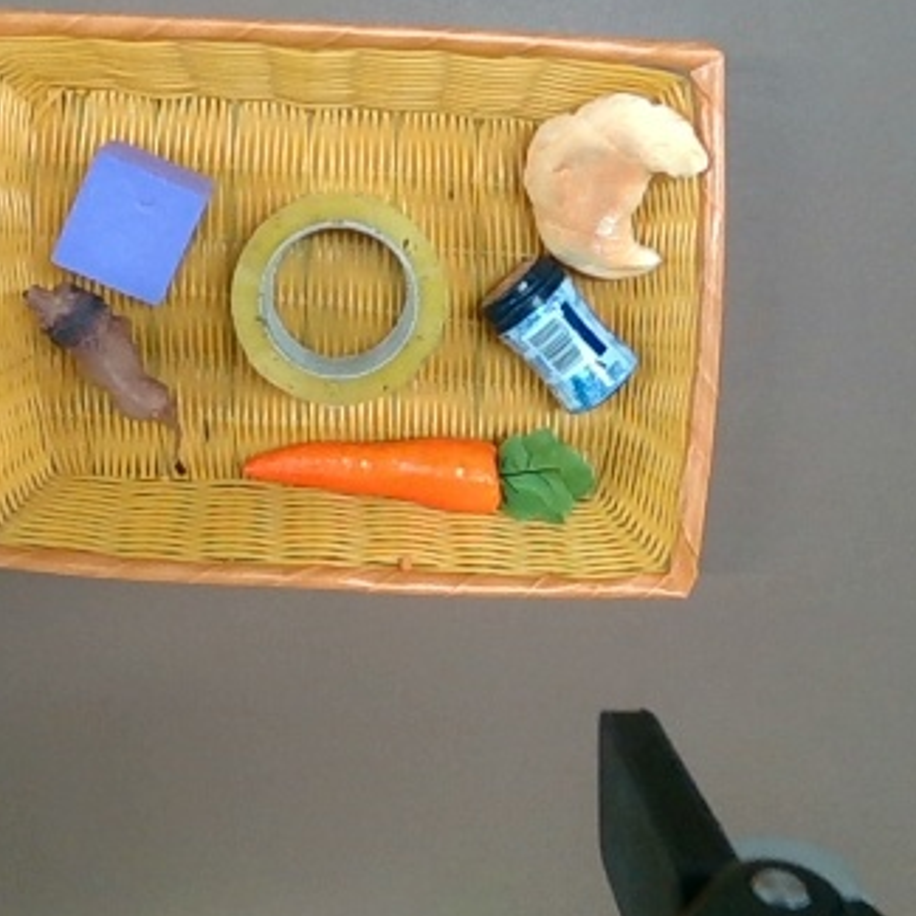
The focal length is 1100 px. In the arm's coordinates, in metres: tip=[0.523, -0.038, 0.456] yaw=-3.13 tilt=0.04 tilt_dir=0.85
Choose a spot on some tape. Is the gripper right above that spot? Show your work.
Tape: at (331, 379)
Going straight down, the gripper lands at: (348, 322)
Offset right in the picture ≈ -0.009 m
Offset up in the picture ≈ -0.026 m
Picture right, in the arm's axes = (cos(yaw), sin(yaw)) = (cos(-3.13), sin(-3.13)) = (-1.000, -0.012)
Picture up, in the arm's axes = (-sin(yaw), cos(yaw)) = (0.012, -1.000)
Move = offset right · picture right + offset up · picture up = -0.009 · (-1.000, -0.012) + (-0.026) · (0.012, -1.000) = (0.009, 0.026) m
New position = tip + move = (0.523, -0.038) + (0.009, 0.026) = (0.532, -0.012) m
Distance to move = √(0.009² + 0.026²) = 0.028 m
Lined up (within 0.02 m)? 0.028 ≥ 0.02, so no
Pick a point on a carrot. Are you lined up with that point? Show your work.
Carrot: at (531, 477)
Going straight down, the gripper lands at: (348, 322)
Offset right in the picture ≈ 0.099 m
Offset up in the picture ≈ -0.083 m
Picture right, in the arm's axes = (cos(yaw), sin(yaw)) = (cos(-3.13), sin(-3.13)) = (-1.000, -0.012)
Picture up, in the arm's axes = (-sin(yaw), cos(yaw)) = (0.012, -1.000)
Move = offset right · picture right + offset up · picture up = 0.099 · (-1.000, -0.012) + (-0.083) · (0.012, -1.000) = (-0.100, 0.082) m
New position = tip + move = (0.523, -0.038) + (-0.100, 0.082) = (0.423, 0.044) m
Distance to move = √((-0.100)² + 0.082²) = 0.129 m
Lined up (within 0.02 m)? 0.129 ≥ 0.02, so no
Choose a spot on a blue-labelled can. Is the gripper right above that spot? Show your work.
Blue-labelled can: at (536, 308)
Going straight down, the gripper lands at: (348, 322)
Offset right in the picture ≈ 0.099 m
Offset up in the picture ≈ 0.011 m
Picture right, in the arm's axes = (cos(yaw), sin(yaw)) = (cos(-3.13), sin(-3.13)) = (-1.000, -0.012)
Picture up, in the arm's axes = (-sin(yaw), cos(yaw)) = (0.012, -1.000)
Move = offset right · picture right + offset up · picture up = 0.099 · (-1.000, -0.012) + 0.011 · (0.012, -1.000) = (-0.099, -0.012) m
New position = tip + move = (0.523, -0.038) + (-0.099, -0.012) = (0.424, -0.050) m
Distance to move = √((-0.099)² + (-0.012)²) = 0.100 m
Lined up (within 0.02 m)? 0.100 ≥ 0.02, so no
